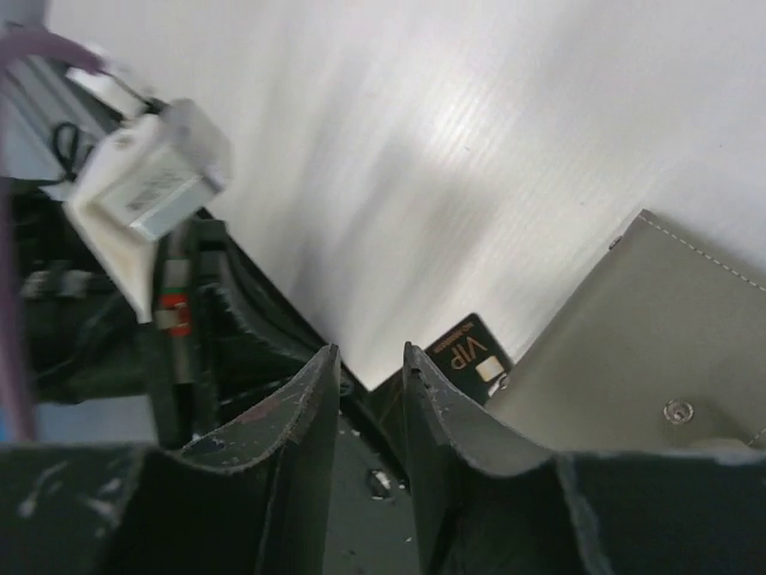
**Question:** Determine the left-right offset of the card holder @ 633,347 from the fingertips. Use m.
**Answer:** right by 0.096 metres

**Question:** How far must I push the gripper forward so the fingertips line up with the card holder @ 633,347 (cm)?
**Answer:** 1.4 centimetres

